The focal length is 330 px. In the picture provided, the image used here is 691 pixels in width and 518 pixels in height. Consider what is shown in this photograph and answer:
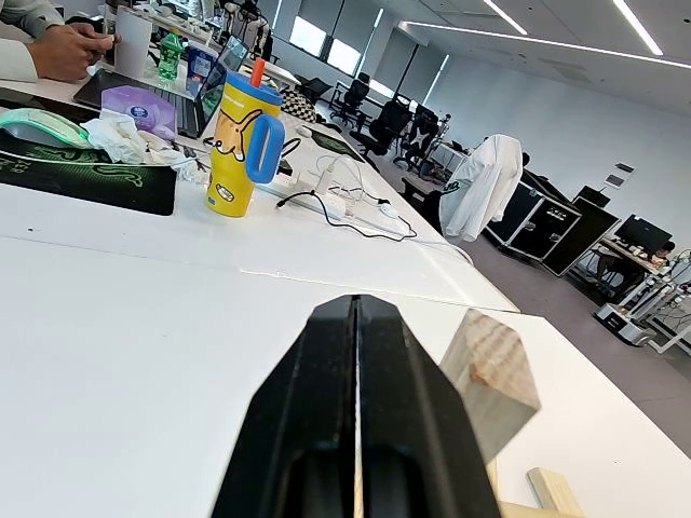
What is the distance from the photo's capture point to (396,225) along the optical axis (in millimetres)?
933

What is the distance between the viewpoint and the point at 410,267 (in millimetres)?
734

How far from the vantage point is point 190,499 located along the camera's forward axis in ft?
0.741

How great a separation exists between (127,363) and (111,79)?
37.43 inches

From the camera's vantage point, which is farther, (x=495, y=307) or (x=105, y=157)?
(x=495, y=307)

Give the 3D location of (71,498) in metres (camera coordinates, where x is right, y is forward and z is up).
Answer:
(-0.174, 0.198, -0.133)

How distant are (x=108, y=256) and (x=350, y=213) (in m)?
0.554

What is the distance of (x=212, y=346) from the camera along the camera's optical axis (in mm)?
335

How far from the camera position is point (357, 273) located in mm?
604

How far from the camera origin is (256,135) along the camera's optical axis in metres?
0.486

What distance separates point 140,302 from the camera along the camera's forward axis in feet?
1.121

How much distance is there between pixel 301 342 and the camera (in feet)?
0.242

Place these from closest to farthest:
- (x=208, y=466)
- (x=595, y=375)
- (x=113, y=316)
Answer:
1. (x=208, y=466)
2. (x=113, y=316)
3. (x=595, y=375)

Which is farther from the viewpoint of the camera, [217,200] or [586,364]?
[586,364]

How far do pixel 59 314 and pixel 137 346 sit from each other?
0.237 ft

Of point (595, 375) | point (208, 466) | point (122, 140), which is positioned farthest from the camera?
point (595, 375)

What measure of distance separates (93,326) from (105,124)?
1.387 feet

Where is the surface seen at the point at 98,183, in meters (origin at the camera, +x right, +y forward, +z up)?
(-0.372, 0.479, 0.145)

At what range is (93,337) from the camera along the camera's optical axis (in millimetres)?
289

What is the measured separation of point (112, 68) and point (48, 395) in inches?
43.38

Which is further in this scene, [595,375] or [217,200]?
[595,375]

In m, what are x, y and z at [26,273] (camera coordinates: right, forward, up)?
(-0.312, 0.311, 0.009)

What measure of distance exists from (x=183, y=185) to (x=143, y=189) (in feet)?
0.262
